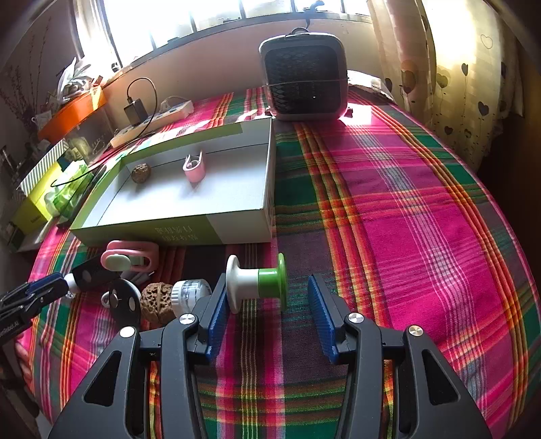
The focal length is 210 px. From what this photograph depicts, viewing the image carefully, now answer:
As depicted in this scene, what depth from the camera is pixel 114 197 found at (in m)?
0.24

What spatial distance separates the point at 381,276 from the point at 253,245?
95 mm

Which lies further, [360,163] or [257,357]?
[360,163]

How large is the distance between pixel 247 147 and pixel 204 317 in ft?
0.70

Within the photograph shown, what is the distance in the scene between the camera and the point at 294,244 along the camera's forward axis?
15.0 centimetres

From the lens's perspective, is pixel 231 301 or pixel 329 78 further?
pixel 329 78

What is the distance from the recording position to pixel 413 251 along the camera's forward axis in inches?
4.95

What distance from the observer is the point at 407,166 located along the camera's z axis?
0.18 m

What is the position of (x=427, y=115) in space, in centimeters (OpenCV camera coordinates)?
(34.1, -23.9, 30.3)

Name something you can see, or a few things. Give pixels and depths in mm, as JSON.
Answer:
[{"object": "small heater", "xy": [304, 74], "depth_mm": 213}, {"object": "pink clip", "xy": [193, 166], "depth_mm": 226}, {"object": "shallow green-sided box", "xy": [176, 233], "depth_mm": 150}, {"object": "walnut", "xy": [140, 173], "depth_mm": 233}]

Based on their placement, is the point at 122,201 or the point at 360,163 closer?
the point at 360,163

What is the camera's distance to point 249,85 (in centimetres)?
49.6

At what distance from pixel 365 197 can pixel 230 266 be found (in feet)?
0.42

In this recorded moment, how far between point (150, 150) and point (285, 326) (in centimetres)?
28.0

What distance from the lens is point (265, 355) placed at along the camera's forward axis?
0.10m

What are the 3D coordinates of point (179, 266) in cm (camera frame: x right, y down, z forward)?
(-7.3, 3.2, 15.5)

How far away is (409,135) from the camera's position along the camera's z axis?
0.742ft

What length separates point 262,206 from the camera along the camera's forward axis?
126 millimetres
